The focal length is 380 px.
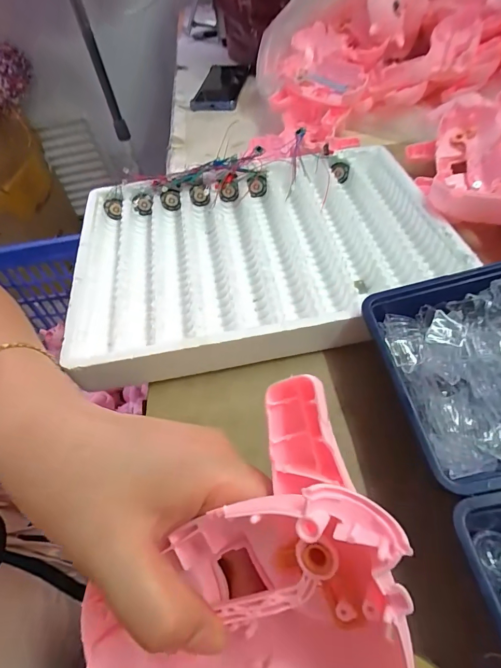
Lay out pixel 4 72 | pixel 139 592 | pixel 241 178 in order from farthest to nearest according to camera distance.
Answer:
pixel 4 72 > pixel 241 178 > pixel 139 592

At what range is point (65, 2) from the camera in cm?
92.3

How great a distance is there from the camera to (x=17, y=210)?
1162 mm

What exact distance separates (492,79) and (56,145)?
4.606 ft

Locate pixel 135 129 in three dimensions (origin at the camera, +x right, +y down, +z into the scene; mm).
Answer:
(-379, -675, 1237)

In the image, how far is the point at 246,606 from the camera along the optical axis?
0.411 feet

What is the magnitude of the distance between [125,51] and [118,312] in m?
1.02

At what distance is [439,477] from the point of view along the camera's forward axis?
198 mm

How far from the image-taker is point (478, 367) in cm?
24.9

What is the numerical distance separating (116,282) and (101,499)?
24.8 cm

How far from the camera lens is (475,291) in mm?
270

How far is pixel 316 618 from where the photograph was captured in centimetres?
12.3

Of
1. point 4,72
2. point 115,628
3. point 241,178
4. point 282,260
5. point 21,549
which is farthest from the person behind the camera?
point 4,72

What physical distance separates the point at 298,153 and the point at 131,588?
44.6 cm

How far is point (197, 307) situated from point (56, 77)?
4.178 ft

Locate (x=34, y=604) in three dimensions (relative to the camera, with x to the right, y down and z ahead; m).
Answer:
(-0.133, 0.167, 0.232)

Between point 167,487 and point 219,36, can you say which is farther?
point 219,36

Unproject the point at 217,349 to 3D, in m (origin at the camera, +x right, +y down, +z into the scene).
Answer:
(-0.026, 0.012, 0.287)

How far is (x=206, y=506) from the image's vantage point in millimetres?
133

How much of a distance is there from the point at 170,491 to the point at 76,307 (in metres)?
0.24

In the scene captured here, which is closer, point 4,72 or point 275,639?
point 275,639

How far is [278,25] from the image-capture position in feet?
1.84

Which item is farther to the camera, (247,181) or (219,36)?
(219,36)
